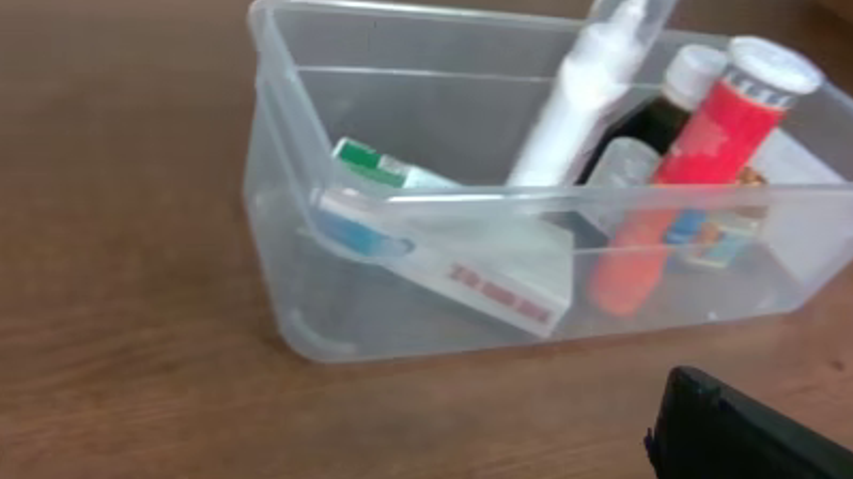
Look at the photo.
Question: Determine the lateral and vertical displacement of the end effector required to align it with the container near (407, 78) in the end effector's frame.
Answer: Right 3.9 centimetres, down 4.0 centimetres

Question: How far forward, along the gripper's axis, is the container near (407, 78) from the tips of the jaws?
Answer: 25.4 centimetres

